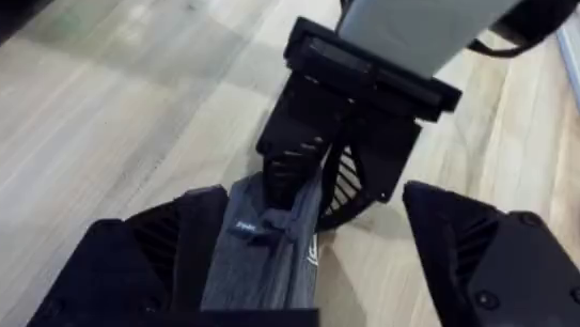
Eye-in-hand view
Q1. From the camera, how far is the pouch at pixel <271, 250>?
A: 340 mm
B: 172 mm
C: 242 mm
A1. C: 242 mm

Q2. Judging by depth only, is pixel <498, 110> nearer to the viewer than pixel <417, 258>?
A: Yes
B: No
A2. B: No

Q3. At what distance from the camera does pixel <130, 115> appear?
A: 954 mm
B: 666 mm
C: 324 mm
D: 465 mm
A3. C: 324 mm

